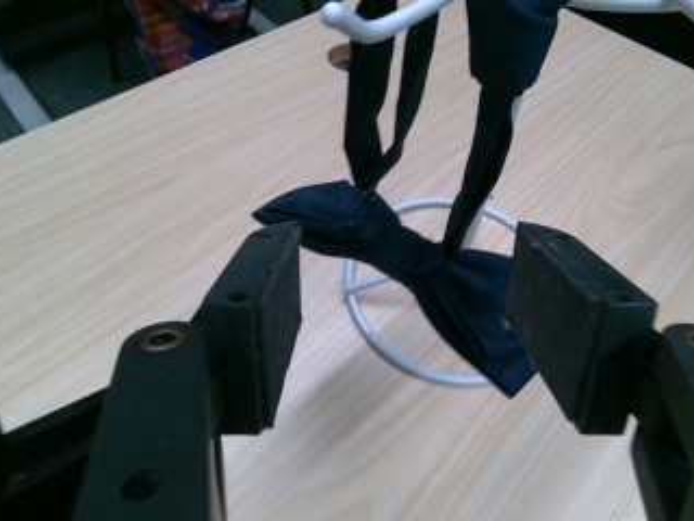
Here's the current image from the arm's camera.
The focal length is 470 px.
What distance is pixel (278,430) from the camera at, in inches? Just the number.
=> 9.6
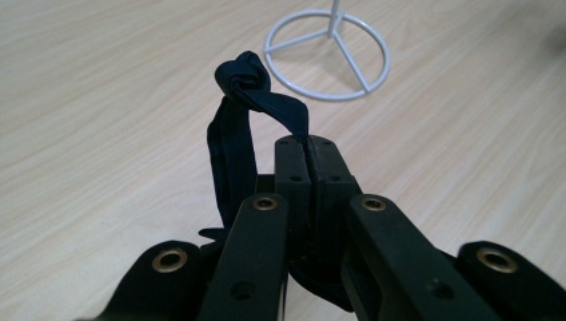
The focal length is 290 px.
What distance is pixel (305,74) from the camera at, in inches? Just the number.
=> 12.0
